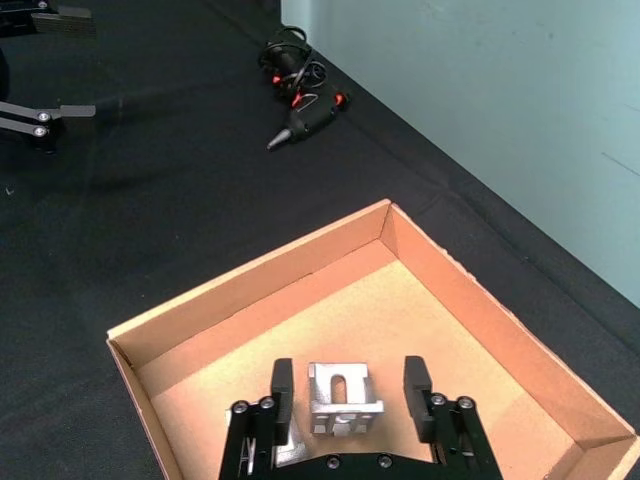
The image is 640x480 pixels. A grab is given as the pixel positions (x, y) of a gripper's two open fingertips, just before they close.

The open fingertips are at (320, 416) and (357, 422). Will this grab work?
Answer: No

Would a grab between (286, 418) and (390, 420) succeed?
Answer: Yes

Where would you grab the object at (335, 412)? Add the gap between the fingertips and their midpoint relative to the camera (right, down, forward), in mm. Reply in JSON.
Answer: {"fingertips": [[338, 397], [339, 457]], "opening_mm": 31, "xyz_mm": [11, 102, 215]}

